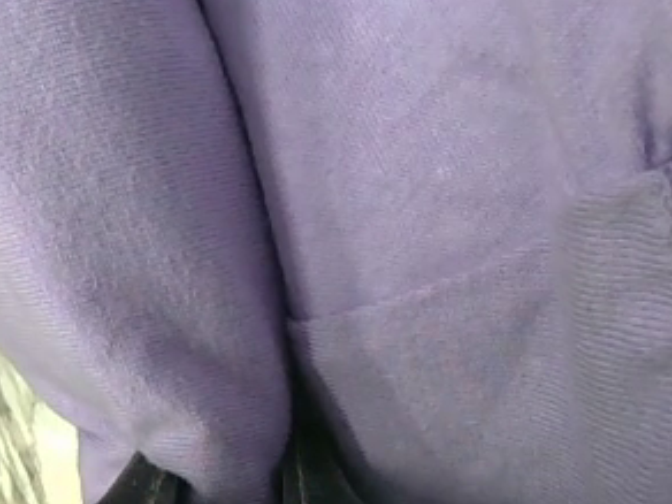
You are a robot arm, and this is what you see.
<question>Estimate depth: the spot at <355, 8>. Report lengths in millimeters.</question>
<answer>120 millimeters</answer>
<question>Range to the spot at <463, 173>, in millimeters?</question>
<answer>114 millimeters</answer>
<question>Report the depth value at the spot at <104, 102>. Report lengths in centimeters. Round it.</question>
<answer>12 centimeters</answer>
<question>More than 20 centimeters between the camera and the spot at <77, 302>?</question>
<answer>no</answer>
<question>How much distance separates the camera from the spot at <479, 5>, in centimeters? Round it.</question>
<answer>11 centimeters</answer>
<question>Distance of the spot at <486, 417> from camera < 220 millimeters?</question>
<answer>yes</answer>
